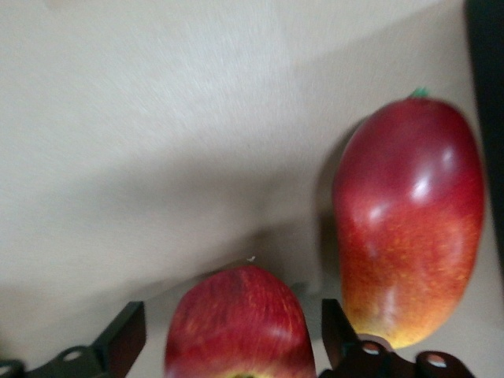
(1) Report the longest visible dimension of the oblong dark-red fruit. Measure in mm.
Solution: 109 millimetres.
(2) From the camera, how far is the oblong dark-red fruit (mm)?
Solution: 120 millimetres.
